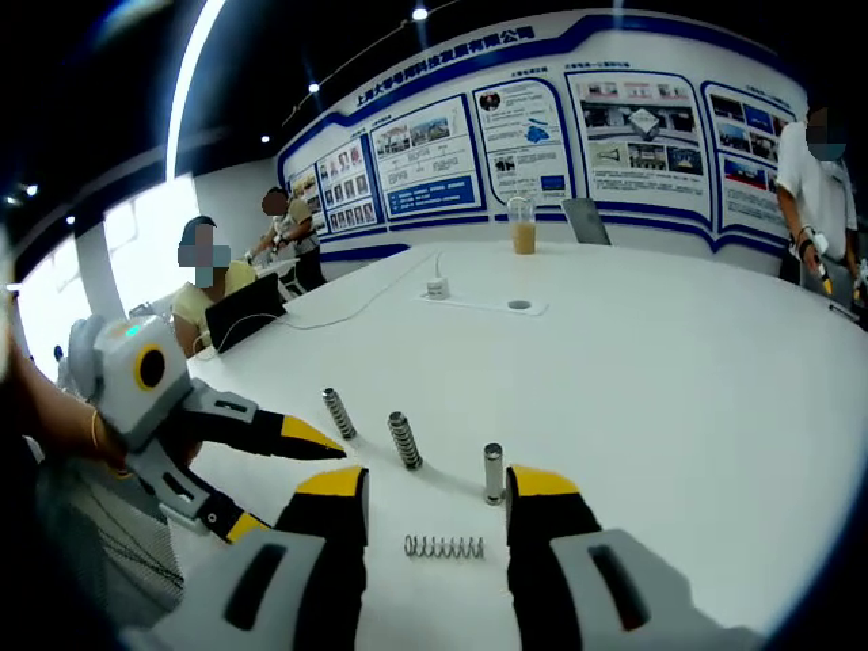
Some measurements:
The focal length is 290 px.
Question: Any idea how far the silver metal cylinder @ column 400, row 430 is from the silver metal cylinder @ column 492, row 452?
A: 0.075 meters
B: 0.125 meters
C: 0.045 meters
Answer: A: 0.075 meters

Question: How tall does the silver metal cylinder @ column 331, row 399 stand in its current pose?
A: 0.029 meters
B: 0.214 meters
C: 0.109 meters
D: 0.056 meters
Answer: D: 0.056 meters

